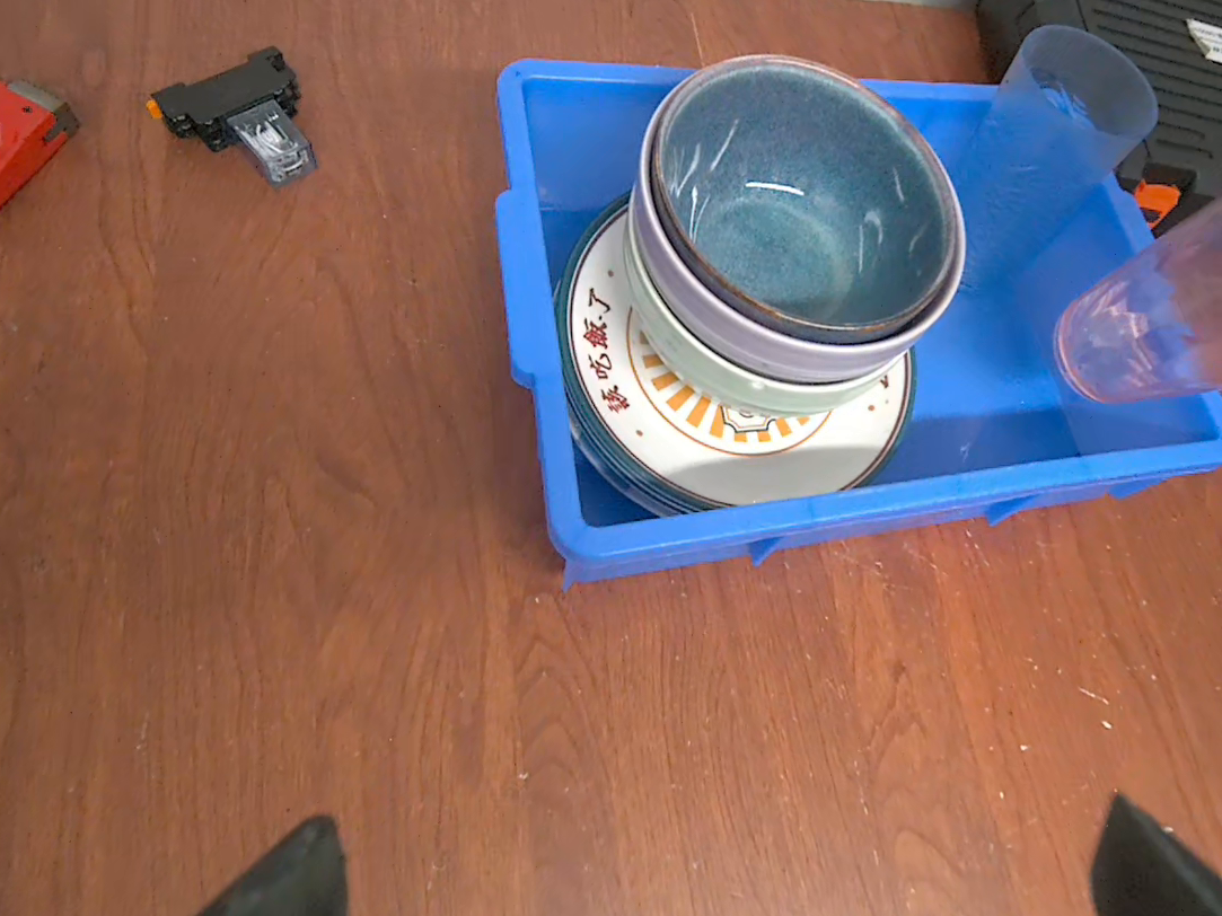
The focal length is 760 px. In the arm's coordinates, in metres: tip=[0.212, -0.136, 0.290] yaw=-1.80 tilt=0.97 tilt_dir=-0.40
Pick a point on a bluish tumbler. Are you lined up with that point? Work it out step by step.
Bluish tumbler: at (1055, 141)
Where the gripper would land if it went straight down: (556, 840)
Error right in the image ~ 0.228 m
Error up in the image ~ 0.314 m
Image right, in the arm's axes = (cos(yaw), sin(yaw)) = (cos(-1.80), sin(-1.80)) = (-0.227, -0.974)
Image up, in the arm's axes = (-sin(yaw), cos(yaw)) = (0.974, -0.227)
Move = error right * image right + error up * image up = 0.228 * (-0.227, -0.974) + 0.314 * (0.974, -0.227) = (0.254, -0.293) m
New position = tip + move = (0.212, -0.136) + (0.254, -0.293) = (0.466, -0.429) m
Distance to move = sqrt(0.254**2 + (-0.293)**2) = 0.388 m
Lined up (within 0.02 m)? 0.388 >= 0.02, so no
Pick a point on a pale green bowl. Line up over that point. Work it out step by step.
Pale green bowl: at (677, 336)
Where the gripper would land if it went straight down: (556, 840)
Error right in the image ~ 0.028 m
Error up in the image ~ 0.187 m
Image right, in the arm's axes = (cos(yaw), sin(yaw)) = (cos(-1.80), sin(-1.80)) = (-0.227, -0.974)
Image up, in the arm's axes = (-sin(yaw), cos(yaw)) = (0.974, -0.227)
Move = error right * image right + error up * image up = 0.028 * (-0.227, -0.974) + 0.187 * (0.974, -0.227) = (0.176, -0.070) m
New position = tip + move = (0.212, -0.136) + (0.176, -0.070) = (0.388, -0.206) m
Distance to move = sqrt(0.176**2 + (-0.070)**2) = 0.189 m
Already lined up (within 0.02 m)? 0.189 >= 0.02, so no
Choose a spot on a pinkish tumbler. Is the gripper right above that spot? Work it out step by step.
Pinkish tumbler: at (1219, 297)
Where the gripper would land if it went straight down: (556, 840)
Error right in the image ~ 0.261 m
Error up in the image ~ 0.201 m
Image right, in the arm's axes = (cos(yaw), sin(yaw)) = (cos(-1.80), sin(-1.80)) = (-0.227, -0.974)
Image up, in the arm's axes = (-sin(yaw), cos(yaw)) = (0.974, -0.227)
Move = error right * image right + error up * image up = 0.261 * (-0.227, -0.974) + 0.201 * (0.974, -0.227) = (0.137, -0.300) m
New position = tip + move = (0.212, -0.136) + (0.137, -0.300) = (0.349, -0.436) m
Distance to move = sqrt(0.137**2 + (-0.300)**2) = 0.330 m
Lined up (within 0.02 m)? 0.330 >= 0.02, so no
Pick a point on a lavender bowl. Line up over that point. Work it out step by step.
Lavender bowl: at (828, 360)
Where the gripper would land if it went straight down: (556, 840)
Error right in the image ~ 0.086 m
Error up in the image ~ 0.167 m
Image right, in the arm's axes = (cos(yaw), sin(yaw)) = (cos(-1.80), sin(-1.80)) = (-0.227, -0.974)
Image up, in the arm's axes = (-sin(yaw), cos(yaw)) = (0.974, -0.227)
Move = error right * image right + error up * image up = 0.086 * (-0.227, -0.974) + 0.167 * (0.974, -0.227) = (0.143, -0.122) m
New position = tip + move = (0.212, -0.136) + (0.143, -0.122) = (0.355, -0.258) m
Distance to move = sqrt(0.143**2 + (-0.122)**2) = 0.188 m
Already lined up (within 0.02 m)? 0.188 >= 0.02, so no
